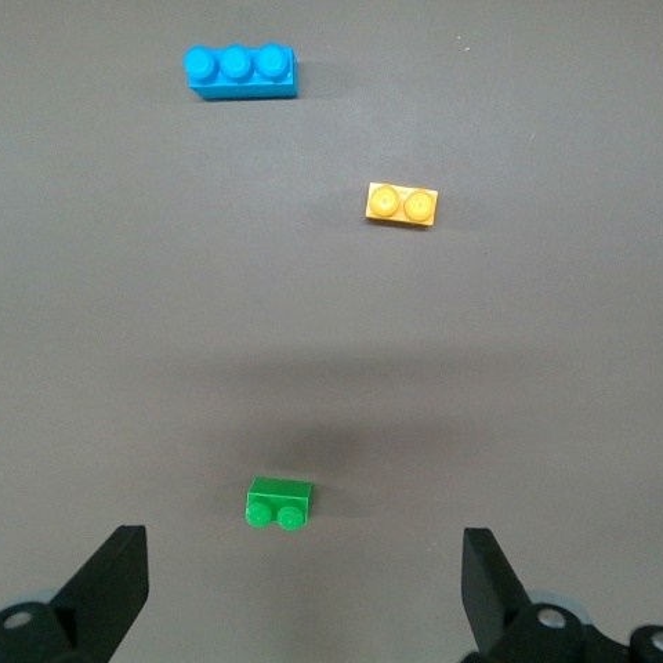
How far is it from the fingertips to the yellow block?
approx. 36.3 cm
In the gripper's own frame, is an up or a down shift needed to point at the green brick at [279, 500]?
down
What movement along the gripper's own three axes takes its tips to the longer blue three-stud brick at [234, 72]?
left by 8.3 cm, up by 26.5 cm, forward by 32.2 cm
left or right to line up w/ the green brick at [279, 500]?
left
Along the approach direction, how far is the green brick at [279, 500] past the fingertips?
approx. 37.2 cm
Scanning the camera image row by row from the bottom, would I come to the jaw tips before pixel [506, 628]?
no
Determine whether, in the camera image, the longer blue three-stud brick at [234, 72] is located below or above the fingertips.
above
